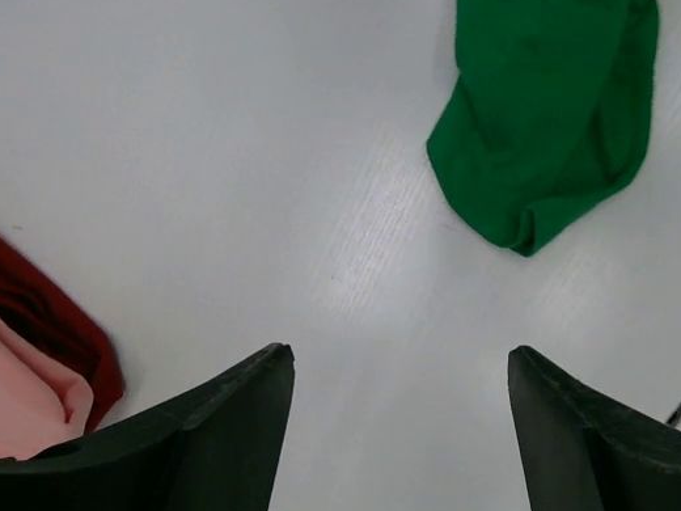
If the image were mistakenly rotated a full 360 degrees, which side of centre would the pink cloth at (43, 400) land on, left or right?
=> Left.
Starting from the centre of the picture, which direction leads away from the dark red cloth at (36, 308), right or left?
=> Right.
